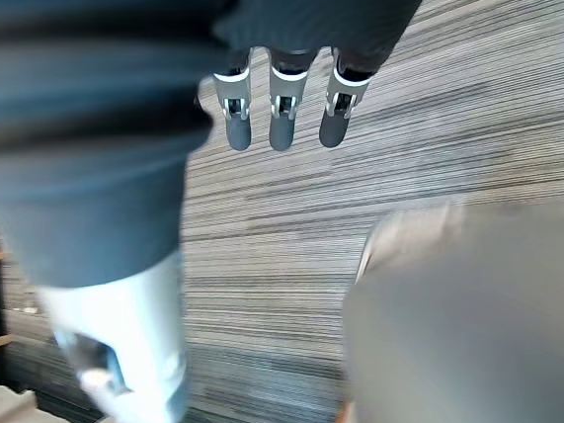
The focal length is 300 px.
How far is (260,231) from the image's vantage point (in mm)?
678

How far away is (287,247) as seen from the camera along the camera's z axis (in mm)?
650

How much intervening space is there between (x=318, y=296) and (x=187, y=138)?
1.967ft

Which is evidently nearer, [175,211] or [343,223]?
[175,211]

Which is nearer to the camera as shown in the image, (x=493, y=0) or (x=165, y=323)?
(x=165, y=323)

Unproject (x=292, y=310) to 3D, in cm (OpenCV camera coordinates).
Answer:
(2.3, 21.5, 64.4)

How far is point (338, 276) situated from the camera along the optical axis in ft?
1.980

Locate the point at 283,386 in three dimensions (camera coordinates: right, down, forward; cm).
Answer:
(0.4, 38.7, 65.2)

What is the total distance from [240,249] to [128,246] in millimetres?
641

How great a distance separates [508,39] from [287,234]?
50.5 centimetres

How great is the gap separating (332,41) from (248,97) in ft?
0.256

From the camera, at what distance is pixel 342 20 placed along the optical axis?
68 millimetres

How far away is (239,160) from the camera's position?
2.306 feet

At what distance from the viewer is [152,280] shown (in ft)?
0.249

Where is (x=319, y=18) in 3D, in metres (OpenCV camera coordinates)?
(0.008, -0.042, 0.066)

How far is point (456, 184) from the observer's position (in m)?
0.526

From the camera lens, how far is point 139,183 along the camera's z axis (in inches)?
2.34

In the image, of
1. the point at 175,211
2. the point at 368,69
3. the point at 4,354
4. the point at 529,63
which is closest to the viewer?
the point at 175,211

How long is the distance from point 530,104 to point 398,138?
19.4 cm

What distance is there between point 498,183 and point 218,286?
0.596 metres

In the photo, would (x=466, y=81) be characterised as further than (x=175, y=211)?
Yes

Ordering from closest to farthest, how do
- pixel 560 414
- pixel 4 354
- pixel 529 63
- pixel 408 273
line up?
1. pixel 560 414
2. pixel 408 273
3. pixel 529 63
4. pixel 4 354

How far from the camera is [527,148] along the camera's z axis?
0.490m
